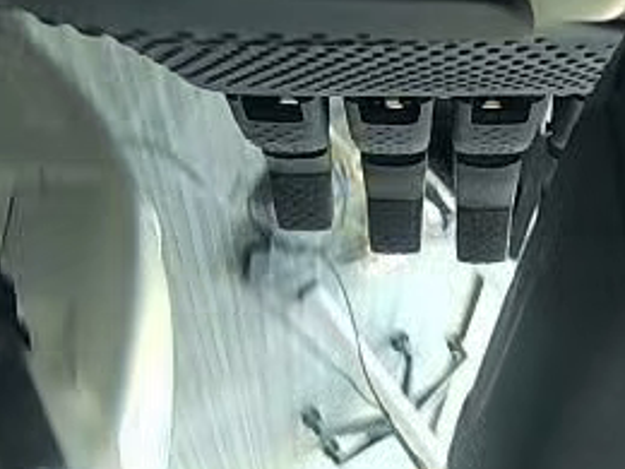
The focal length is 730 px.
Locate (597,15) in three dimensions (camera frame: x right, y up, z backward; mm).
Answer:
(23, 18, -57)

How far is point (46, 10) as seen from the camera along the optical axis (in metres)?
0.070

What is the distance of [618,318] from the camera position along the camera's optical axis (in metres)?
0.056

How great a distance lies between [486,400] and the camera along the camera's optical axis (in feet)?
0.237

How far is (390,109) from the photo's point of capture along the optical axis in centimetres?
14.3

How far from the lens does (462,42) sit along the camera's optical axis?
6.6cm

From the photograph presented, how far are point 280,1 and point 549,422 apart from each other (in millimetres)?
43

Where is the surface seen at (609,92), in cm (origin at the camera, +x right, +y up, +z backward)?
(2.5, 1.2, -5.9)

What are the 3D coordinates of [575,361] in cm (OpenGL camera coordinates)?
(2.3, -1.1, -6.1)

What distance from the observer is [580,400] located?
0.199 feet

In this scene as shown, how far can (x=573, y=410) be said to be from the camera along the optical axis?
62 millimetres

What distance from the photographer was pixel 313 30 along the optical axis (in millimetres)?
65

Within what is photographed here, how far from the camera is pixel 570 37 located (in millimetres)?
71
